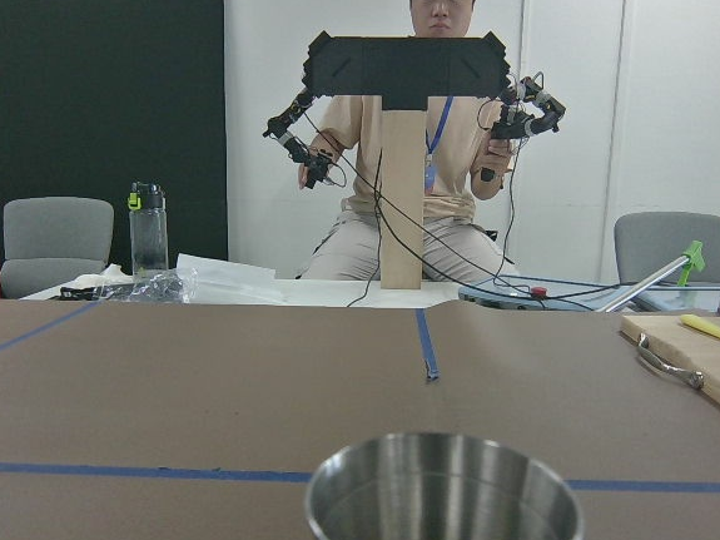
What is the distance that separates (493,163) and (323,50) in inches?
22.07

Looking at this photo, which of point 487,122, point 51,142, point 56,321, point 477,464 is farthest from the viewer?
point 51,142

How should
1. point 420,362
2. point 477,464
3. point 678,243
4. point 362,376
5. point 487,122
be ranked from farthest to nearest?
point 678,243
point 487,122
point 420,362
point 362,376
point 477,464

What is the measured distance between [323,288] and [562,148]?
1.657 meters

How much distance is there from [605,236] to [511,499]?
266.4 centimetres

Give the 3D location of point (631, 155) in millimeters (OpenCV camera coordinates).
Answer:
(1194, -501, 2544)

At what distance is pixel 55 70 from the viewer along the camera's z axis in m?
2.392

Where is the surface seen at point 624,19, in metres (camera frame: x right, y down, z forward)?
(1.113, -1.055, 2.444)

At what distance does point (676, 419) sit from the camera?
1.329 ft

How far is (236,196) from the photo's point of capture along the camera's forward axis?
2.588 metres

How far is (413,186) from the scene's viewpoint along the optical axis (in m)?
1.288

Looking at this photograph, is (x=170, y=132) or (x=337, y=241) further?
(x=170, y=132)

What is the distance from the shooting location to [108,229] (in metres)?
2.353

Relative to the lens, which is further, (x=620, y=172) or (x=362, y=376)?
(x=620, y=172)

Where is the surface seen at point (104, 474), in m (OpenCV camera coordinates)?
(-0.145, 0.116, 0.330)

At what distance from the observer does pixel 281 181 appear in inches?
101.50

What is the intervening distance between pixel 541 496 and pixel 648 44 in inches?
109.31

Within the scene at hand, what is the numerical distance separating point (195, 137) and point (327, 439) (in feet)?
7.444

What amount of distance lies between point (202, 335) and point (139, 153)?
2070mm

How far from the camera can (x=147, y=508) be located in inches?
11.75

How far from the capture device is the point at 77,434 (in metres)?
0.379

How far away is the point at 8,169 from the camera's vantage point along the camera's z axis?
8.039 ft

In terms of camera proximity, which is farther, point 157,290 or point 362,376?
point 157,290
